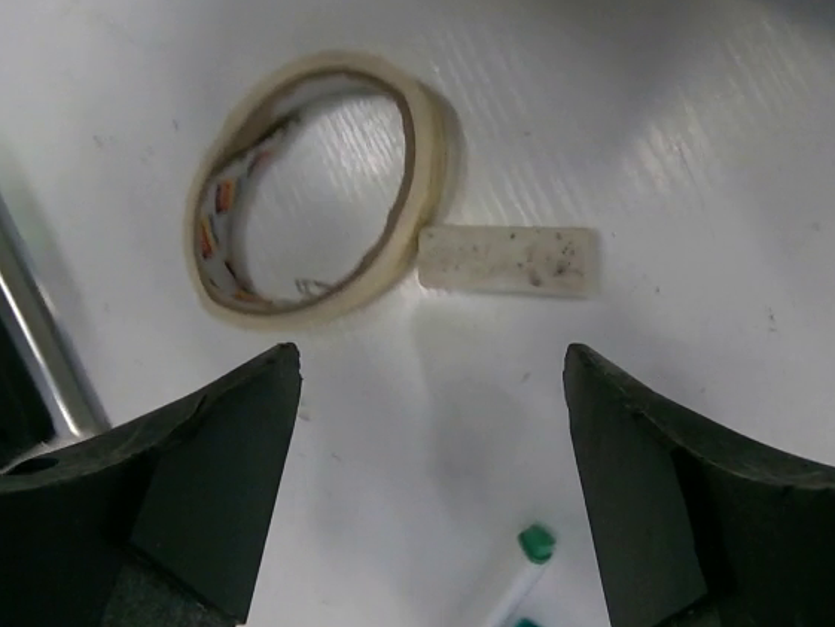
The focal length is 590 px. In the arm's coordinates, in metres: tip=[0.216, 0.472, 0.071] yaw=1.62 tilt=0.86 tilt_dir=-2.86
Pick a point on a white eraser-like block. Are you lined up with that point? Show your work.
White eraser-like block: at (509, 259)
Going straight down, the gripper lands at: (475, 330)
Error right in the picture ≈ 0.014 m
Error up in the picture ≈ 0.024 m
Picture right, in the arm's axes = (cos(yaw), sin(yaw)) = (cos(1.62), sin(1.62)) = (-0.049, 0.999)
Picture up, in the arm's axes = (-sin(yaw), cos(yaw)) = (-0.999, -0.049)
Move = error right * picture right + error up * picture up = 0.014 * (-0.049, 0.999) + 0.024 * (-0.999, -0.049) = (-0.025, 0.013) m
Goal = tip + move = (0.216, 0.472) + (-0.025, 0.013) = (0.191, 0.485) m
Length of the move = sqrt((-0.025)^2 + 0.013^2) = 0.028 m
Lined up (within 0.02 m)? 0.028 >= 0.02, so no
